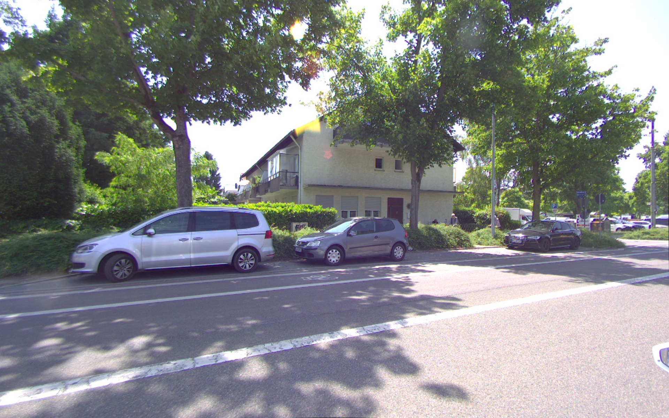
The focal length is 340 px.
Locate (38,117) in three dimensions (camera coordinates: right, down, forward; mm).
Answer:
(-10411, -3146, 11977)

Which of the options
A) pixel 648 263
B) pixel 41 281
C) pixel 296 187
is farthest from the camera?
pixel 296 187

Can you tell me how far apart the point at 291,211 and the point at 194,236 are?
28.7 feet

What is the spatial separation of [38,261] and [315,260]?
7272 millimetres

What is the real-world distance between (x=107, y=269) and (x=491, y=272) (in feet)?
30.0

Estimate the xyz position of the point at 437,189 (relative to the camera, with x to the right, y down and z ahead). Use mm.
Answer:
(7245, -1546, 24802)

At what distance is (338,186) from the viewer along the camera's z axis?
74.3 feet

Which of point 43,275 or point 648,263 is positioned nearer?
point 43,275

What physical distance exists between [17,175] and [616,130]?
2715cm

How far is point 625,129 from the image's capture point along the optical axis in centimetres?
1862

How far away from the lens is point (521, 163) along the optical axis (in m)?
22.9

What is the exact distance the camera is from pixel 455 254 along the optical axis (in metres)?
13.6

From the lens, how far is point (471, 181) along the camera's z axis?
104 ft

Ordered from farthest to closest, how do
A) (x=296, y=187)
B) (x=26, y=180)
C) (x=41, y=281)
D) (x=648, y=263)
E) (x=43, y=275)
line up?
(x=296, y=187) → (x=26, y=180) → (x=648, y=263) → (x=43, y=275) → (x=41, y=281)

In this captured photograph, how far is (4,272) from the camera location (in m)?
8.14

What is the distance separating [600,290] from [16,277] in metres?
12.5

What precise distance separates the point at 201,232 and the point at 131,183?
8.45 meters

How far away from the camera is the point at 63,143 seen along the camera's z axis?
510 inches

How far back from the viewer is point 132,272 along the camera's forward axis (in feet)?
28.1

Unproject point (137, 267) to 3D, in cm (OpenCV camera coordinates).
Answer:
(-468, 127, 803)

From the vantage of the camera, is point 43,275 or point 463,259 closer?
point 43,275

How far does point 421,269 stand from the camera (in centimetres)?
949

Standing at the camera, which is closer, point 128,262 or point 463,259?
point 128,262
